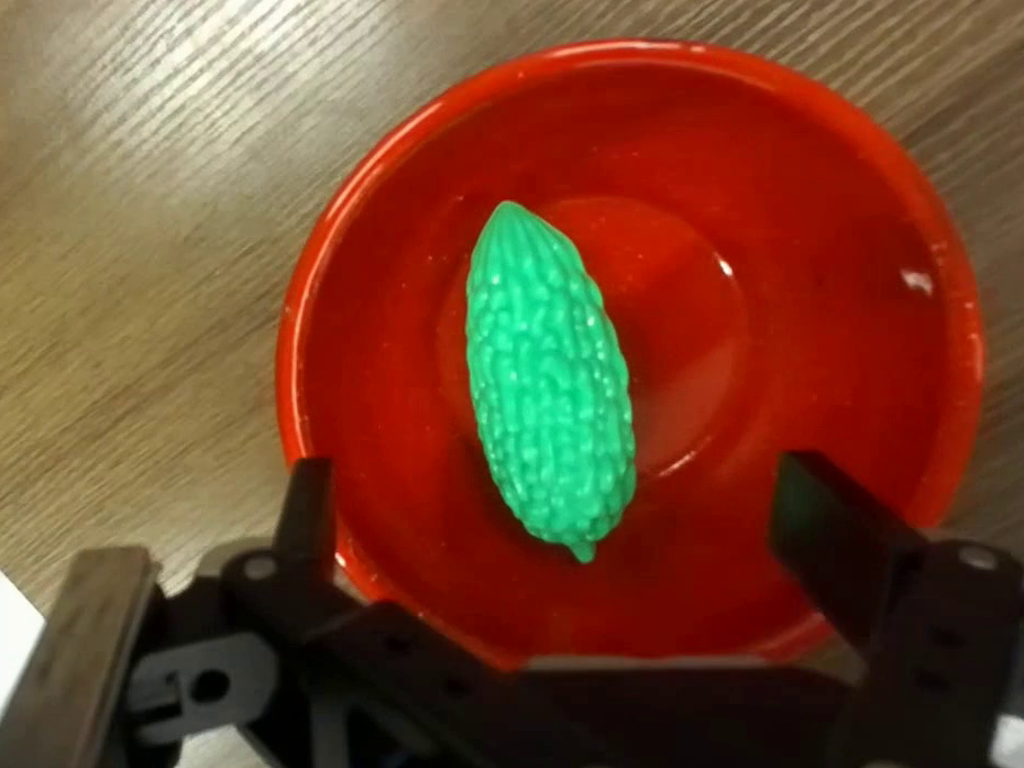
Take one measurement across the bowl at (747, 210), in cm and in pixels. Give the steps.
Real size ≈ 16.3 cm
Opposite edges: (277, 360), (981, 343)
Size in pixels = √((981 - 277)² + (360 - 343)²) = 704 px
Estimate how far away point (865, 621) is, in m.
0.13
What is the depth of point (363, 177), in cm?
18.7
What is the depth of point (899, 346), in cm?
19.8
